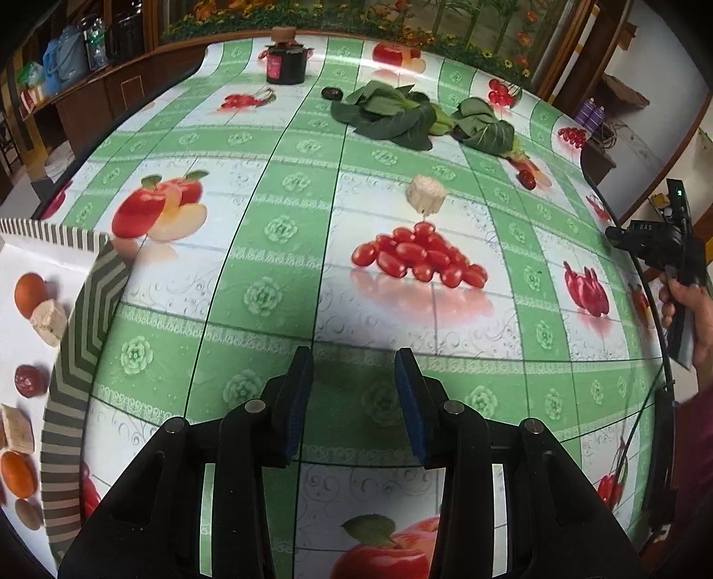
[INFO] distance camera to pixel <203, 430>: 0.069 meters
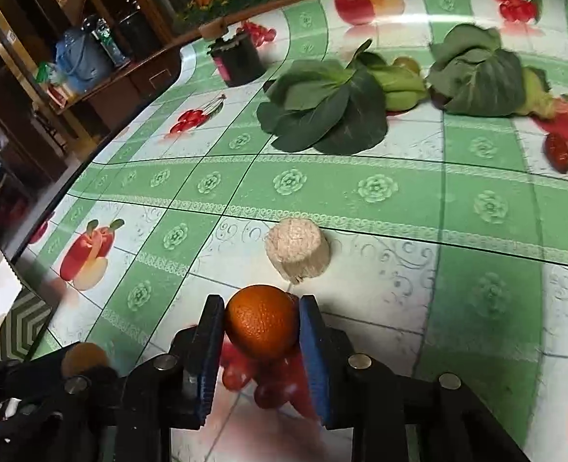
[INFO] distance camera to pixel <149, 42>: 1.078 meters
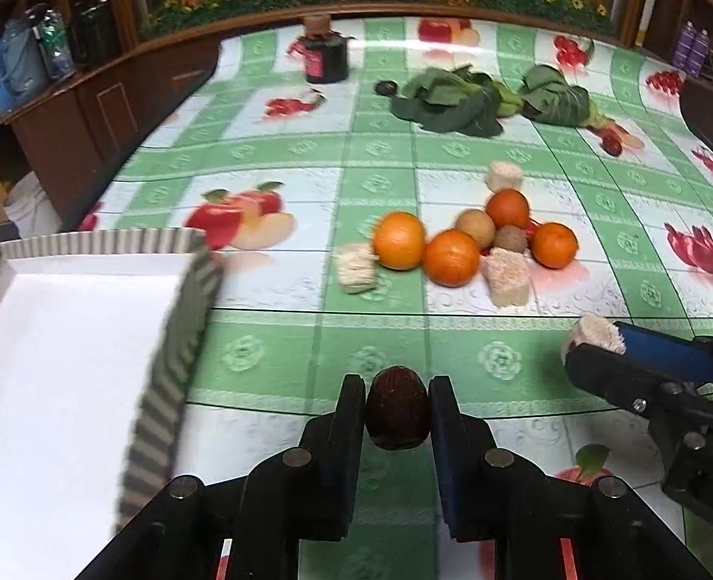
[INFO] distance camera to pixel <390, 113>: 0.360 meters
